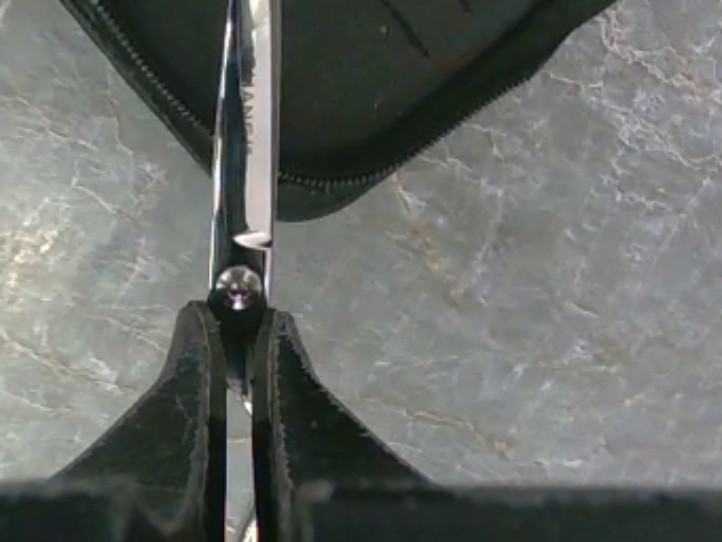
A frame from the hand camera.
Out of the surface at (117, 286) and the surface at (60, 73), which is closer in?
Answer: the surface at (60, 73)
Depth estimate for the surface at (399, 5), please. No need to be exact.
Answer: 19 centimeters
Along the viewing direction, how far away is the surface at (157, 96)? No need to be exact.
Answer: 18 centimeters
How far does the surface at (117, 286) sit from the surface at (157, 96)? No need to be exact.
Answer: 5 centimeters
